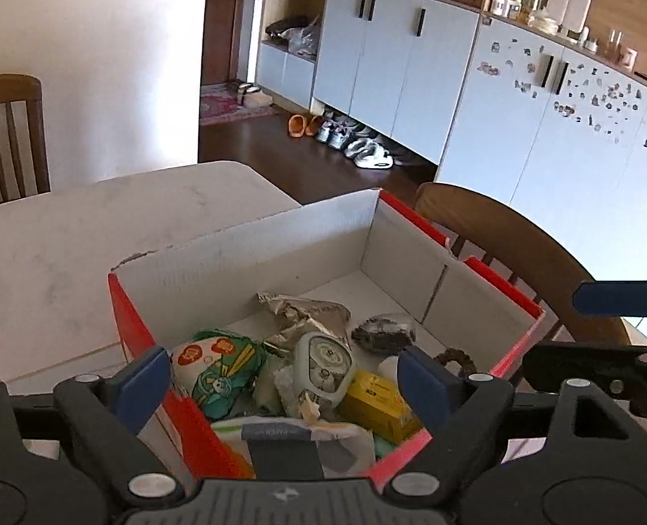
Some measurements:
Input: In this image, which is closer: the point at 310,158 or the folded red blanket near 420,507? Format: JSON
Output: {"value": null}
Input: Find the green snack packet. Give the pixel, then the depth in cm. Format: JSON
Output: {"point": [217, 371], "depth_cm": 32.2}
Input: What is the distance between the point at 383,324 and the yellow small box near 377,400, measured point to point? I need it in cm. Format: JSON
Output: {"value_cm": 10.5}
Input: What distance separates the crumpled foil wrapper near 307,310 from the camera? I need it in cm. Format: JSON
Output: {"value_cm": 38.7}
